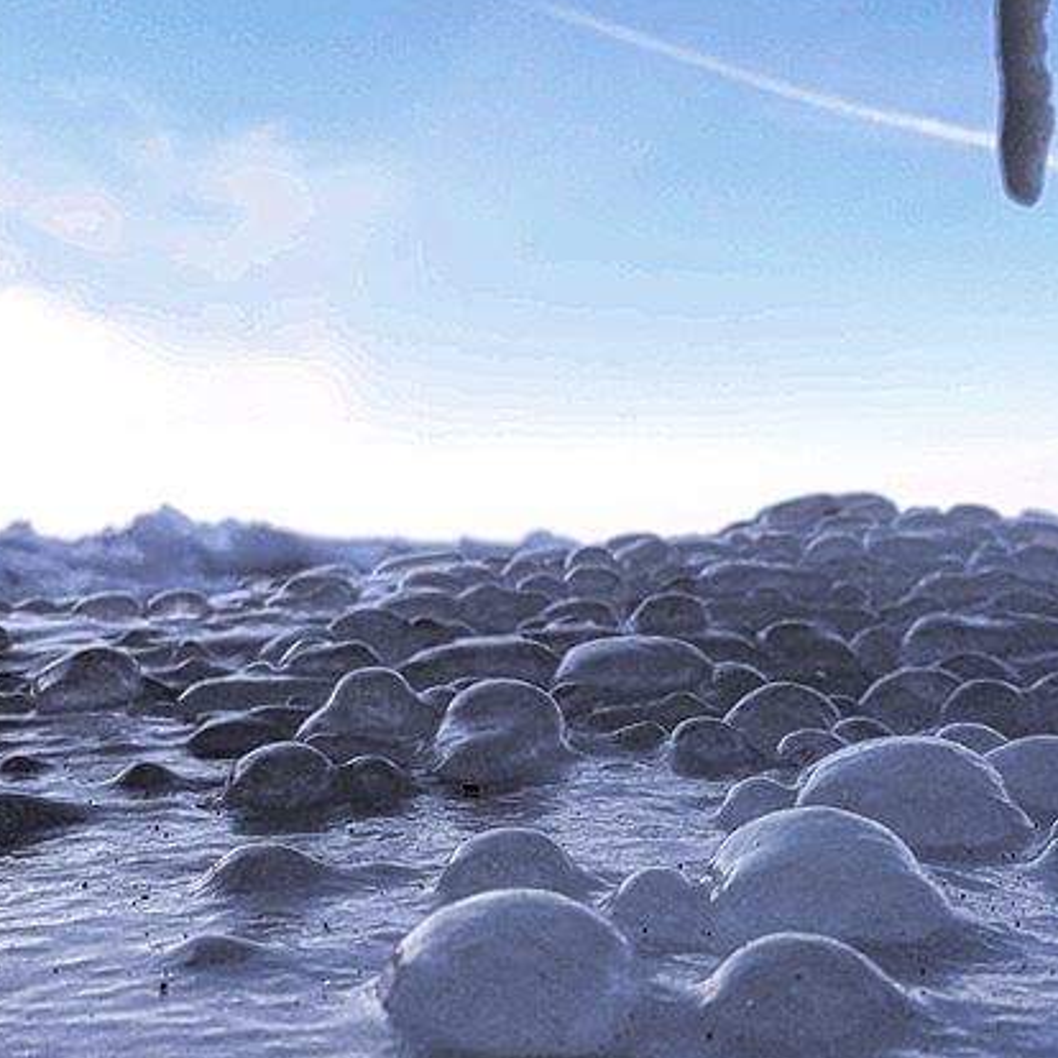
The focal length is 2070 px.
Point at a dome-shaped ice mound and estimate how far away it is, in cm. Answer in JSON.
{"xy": [512, 980], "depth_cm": 48.8}
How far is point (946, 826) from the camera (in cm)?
61.3
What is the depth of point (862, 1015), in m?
0.487
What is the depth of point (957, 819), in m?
0.614
